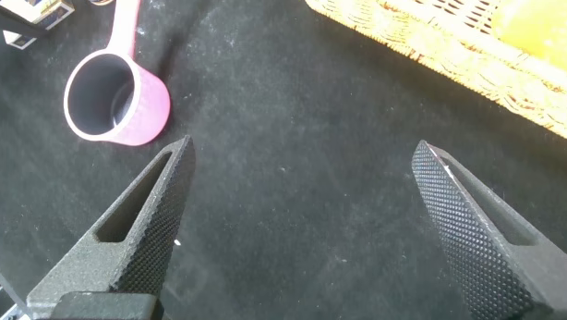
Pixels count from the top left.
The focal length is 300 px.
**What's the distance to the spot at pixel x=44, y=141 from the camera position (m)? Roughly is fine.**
about 0.37 metres

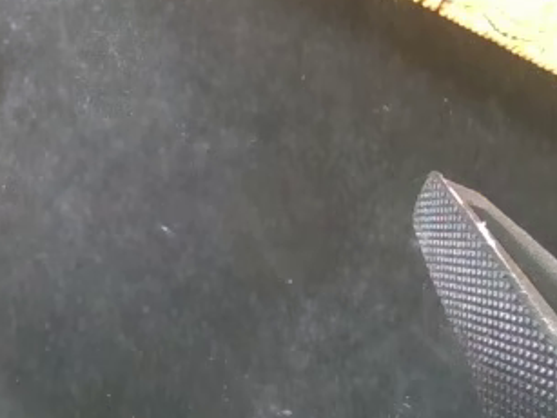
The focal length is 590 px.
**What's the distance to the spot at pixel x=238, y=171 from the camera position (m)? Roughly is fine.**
about 0.27 metres

